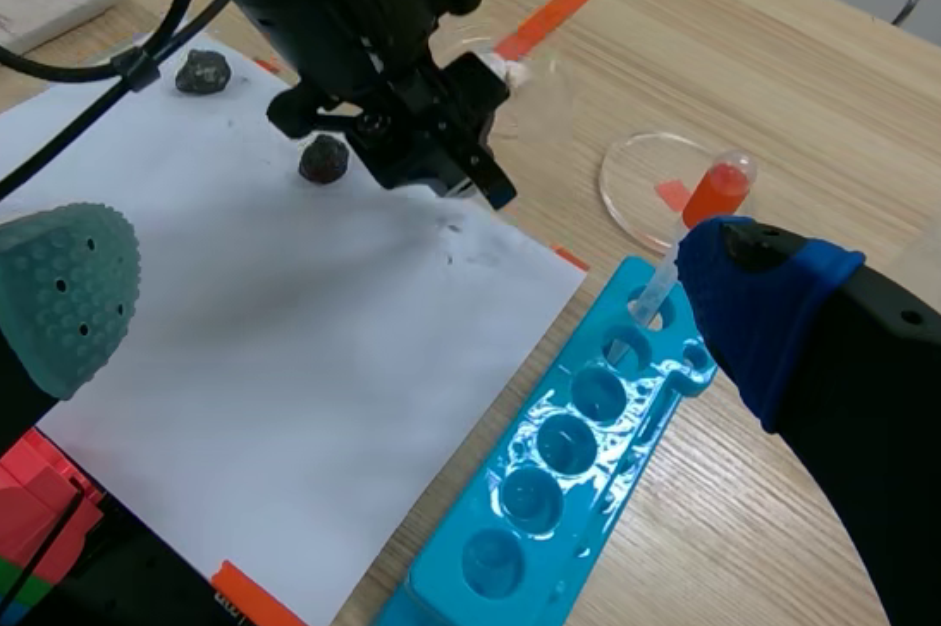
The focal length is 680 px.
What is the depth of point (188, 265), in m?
0.32
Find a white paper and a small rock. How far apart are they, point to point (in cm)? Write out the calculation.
White paper: pixel (322, 337), depth ≈ 30.7 cm
Small rock: pixel (205, 74), depth ≈ 37.6 cm
Difference across the image ≈ 15.8 cm
Depth difference = 37.6 − 30.7 = 6.9 cm
Straight-line distance = √(difference across the image² + depth difference²) = √(15.8² + 6.9²) = 17.2 cm
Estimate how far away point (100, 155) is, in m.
0.35
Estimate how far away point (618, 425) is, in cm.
23.2
